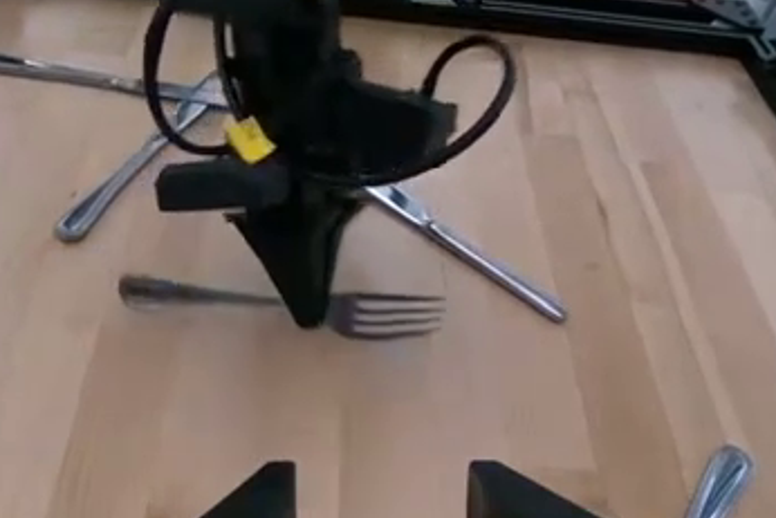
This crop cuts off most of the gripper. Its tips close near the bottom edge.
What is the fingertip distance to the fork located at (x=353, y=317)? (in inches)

About 13.5 inches.

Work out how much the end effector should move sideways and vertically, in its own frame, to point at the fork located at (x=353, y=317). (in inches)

Right: 0.4 inches; down: 2.8 inches.

